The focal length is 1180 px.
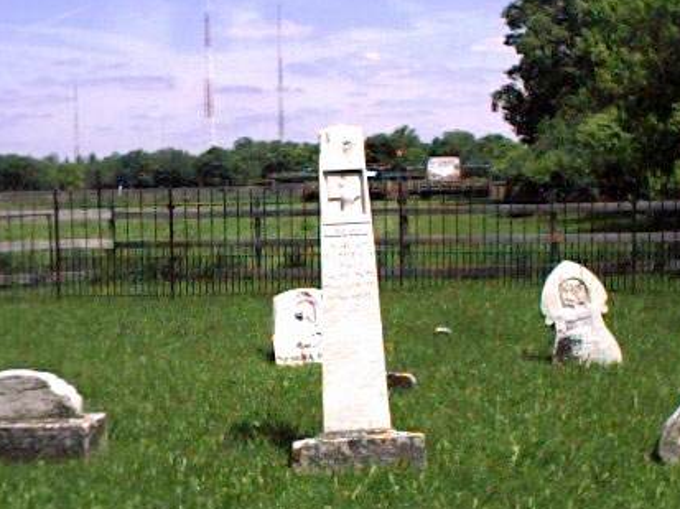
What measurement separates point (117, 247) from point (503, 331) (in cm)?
991

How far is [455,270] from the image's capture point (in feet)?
71.1

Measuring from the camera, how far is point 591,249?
2352cm

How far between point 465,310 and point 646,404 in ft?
23.7

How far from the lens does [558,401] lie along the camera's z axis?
32.8ft

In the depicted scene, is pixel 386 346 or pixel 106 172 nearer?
pixel 386 346

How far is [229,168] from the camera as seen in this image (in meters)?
23.8

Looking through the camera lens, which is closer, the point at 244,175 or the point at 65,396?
the point at 65,396

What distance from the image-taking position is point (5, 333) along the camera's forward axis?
15584 mm

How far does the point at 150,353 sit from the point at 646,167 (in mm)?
19617

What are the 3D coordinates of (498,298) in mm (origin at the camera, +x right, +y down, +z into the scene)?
(2459, 692, 18331)

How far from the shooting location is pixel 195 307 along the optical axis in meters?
18.6

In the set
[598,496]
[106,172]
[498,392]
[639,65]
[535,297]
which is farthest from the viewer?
[639,65]

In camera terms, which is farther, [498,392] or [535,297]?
[535,297]

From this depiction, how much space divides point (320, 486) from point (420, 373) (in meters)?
4.46

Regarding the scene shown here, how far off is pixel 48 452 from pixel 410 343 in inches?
255

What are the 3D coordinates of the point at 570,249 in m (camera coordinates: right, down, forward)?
(4.93, -0.11, 25.16)

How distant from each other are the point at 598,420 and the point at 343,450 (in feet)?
7.78

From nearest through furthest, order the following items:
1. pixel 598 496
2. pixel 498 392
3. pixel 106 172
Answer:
pixel 598 496 → pixel 498 392 → pixel 106 172

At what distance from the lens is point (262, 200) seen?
2261 centimetres

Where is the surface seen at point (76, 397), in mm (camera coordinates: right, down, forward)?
(-1876, 1020, 8428)

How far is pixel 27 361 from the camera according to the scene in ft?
42.6

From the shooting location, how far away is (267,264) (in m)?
22.7
